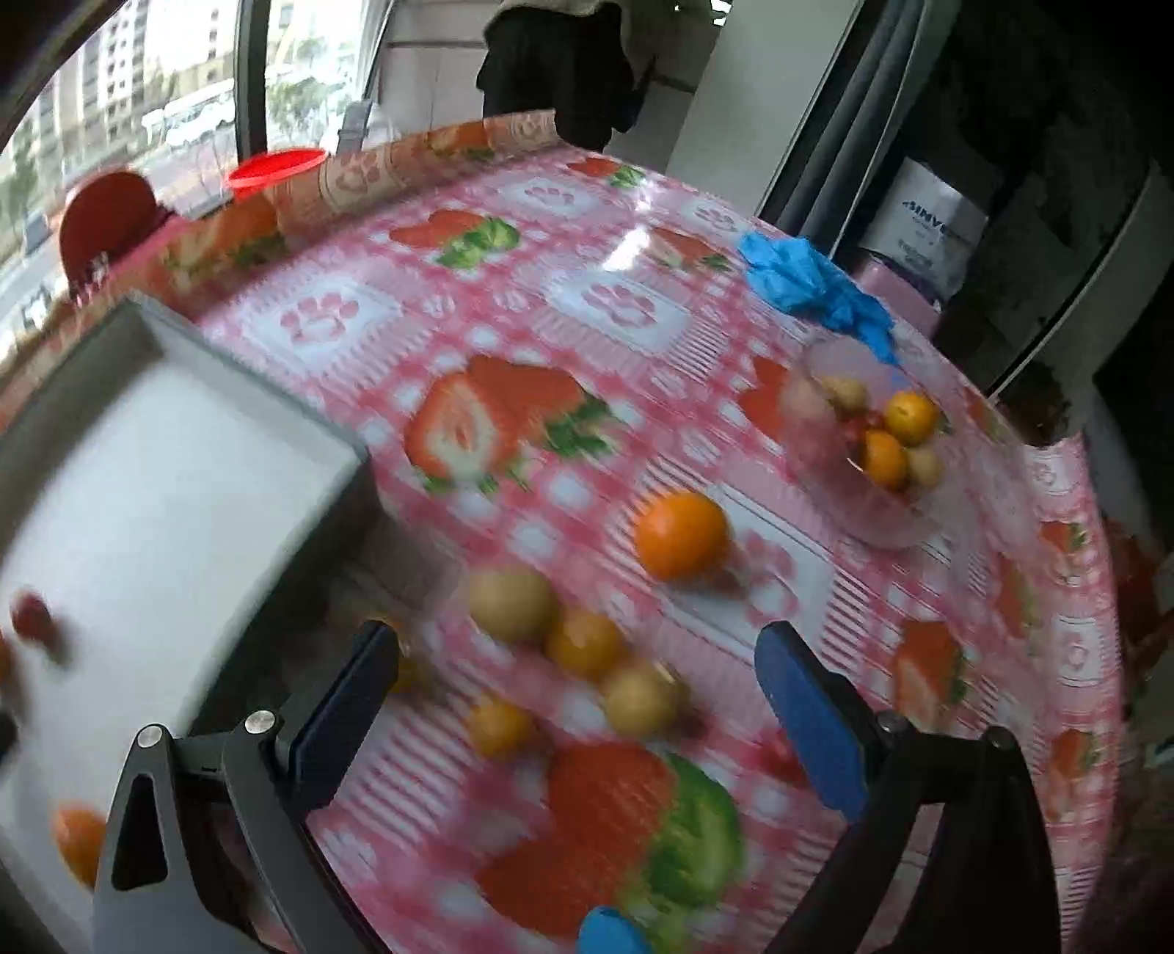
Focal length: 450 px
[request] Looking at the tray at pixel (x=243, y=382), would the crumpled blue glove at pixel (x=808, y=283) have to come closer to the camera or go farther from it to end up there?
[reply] Closer.
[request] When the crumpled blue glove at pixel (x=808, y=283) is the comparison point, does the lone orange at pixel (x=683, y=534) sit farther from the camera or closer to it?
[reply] Closer.
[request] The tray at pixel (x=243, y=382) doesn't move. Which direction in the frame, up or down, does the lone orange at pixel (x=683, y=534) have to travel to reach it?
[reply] Up.
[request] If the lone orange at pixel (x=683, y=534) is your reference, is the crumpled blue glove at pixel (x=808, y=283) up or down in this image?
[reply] Up.
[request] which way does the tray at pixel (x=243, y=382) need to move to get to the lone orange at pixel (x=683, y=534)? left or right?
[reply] Right.
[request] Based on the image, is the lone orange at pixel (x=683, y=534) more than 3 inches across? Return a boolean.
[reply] False
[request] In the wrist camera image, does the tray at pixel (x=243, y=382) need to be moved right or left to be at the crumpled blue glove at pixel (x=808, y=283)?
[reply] Right.
